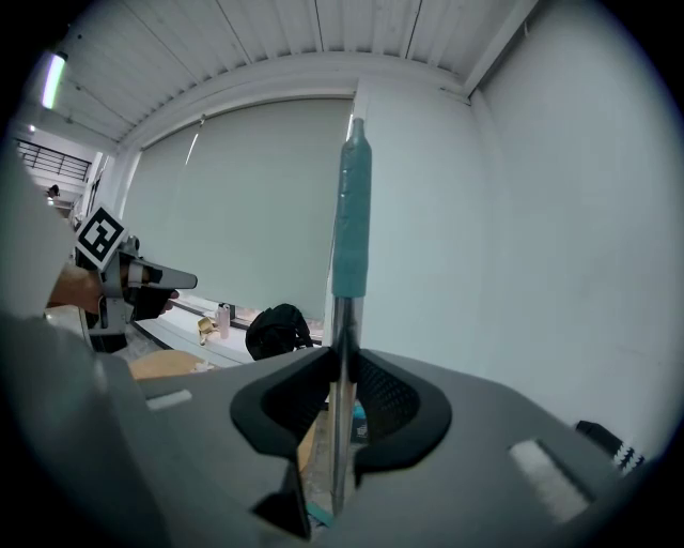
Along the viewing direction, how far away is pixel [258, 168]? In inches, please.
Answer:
It's about 42.7 in away.
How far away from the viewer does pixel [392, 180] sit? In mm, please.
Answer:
Depth: 865 mm.
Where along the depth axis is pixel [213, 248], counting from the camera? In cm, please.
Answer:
Depth: 113.4 cm.
